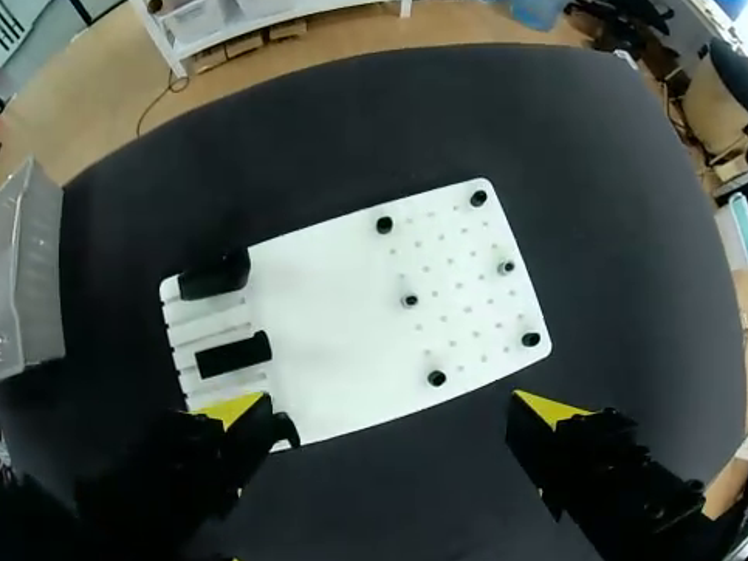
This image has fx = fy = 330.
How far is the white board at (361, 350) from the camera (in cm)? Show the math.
True size ≈ 15.5 cm
Endpoints: (320, 225), (385, 420)
Size in pixels = √((385 − 320)² + (420 − 225)²) = 206 px
Distance = focal length × true size / size in pixels = 330 × 15.5 / 206 = 24.8 cm
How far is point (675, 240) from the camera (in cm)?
28.5
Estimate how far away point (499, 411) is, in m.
0.238
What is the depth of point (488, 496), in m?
0.226
